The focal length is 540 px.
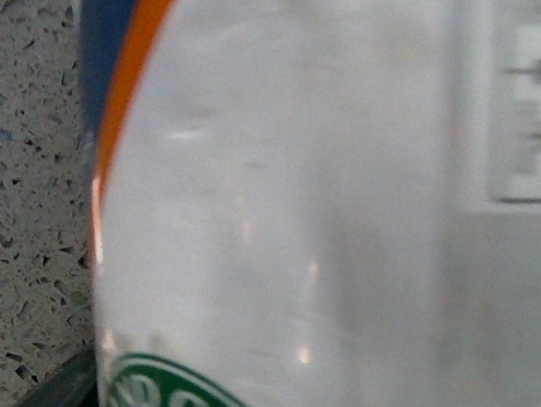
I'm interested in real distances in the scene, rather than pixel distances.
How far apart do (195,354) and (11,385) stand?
63 mm

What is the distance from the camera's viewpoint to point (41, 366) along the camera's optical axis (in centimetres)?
10.6

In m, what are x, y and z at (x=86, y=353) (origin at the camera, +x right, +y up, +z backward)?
(-0.030, -0.024, -0.086)

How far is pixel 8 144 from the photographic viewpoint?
10.0 cm

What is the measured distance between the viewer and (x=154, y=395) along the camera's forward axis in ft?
0.210

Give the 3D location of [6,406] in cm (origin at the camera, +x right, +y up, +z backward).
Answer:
(-5.3, -4.1, -10.5)

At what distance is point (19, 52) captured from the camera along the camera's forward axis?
0.099 meters

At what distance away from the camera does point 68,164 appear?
103 millimetres

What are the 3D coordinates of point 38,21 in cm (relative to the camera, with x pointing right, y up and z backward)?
(-4.2, 3.3, -9.9)

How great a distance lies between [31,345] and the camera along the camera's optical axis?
0.105 metres

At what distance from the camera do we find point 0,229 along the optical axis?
102 millimetres

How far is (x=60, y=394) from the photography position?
76 mm

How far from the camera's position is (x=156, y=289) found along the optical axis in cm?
6.5

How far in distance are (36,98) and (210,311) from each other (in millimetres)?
61
